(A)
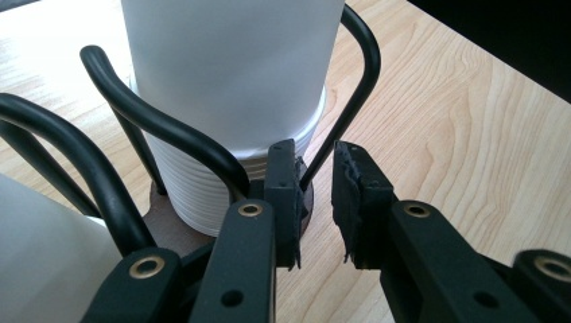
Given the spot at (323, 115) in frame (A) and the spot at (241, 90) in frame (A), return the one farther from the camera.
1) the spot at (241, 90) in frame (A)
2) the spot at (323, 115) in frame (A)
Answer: 2
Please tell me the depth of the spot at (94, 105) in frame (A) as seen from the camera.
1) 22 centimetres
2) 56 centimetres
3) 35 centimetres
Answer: 1
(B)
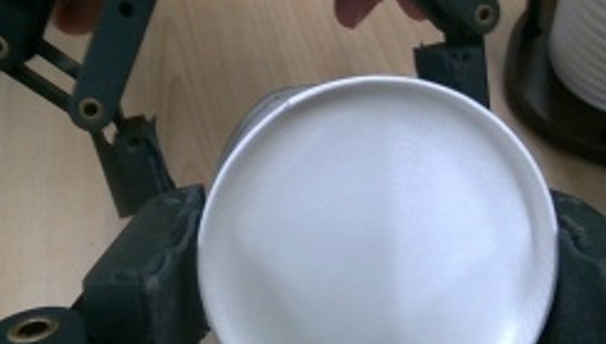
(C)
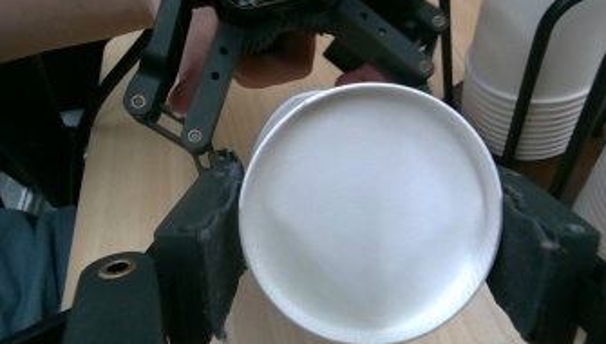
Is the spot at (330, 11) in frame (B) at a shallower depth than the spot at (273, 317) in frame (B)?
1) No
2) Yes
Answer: 1
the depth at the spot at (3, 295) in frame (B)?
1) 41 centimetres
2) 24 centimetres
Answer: 2
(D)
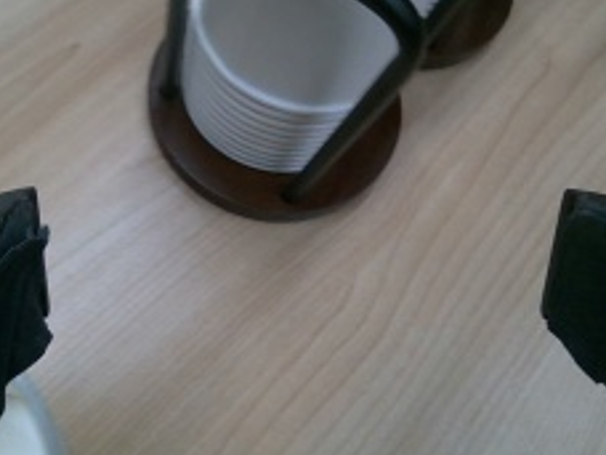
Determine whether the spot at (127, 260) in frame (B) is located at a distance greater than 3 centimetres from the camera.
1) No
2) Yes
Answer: 2
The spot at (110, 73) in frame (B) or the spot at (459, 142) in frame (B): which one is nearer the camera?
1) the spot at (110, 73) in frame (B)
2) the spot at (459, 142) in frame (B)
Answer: 2
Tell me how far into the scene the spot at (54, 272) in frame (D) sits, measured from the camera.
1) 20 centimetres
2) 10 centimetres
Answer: 1
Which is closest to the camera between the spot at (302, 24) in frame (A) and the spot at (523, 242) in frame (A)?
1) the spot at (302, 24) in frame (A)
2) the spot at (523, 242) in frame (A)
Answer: 1
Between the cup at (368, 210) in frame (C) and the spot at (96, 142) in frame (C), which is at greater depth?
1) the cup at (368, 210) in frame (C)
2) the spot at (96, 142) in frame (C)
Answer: 2
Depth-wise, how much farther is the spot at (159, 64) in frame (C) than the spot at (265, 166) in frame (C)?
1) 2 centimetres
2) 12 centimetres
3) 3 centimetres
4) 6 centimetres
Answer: 4
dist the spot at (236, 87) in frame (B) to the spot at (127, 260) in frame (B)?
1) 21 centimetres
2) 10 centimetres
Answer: 1
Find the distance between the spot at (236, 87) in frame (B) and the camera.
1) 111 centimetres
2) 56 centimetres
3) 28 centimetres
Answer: 3
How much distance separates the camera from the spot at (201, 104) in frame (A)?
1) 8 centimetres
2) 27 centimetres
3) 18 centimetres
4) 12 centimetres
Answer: 1
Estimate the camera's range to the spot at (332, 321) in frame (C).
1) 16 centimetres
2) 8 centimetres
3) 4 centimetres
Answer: 2
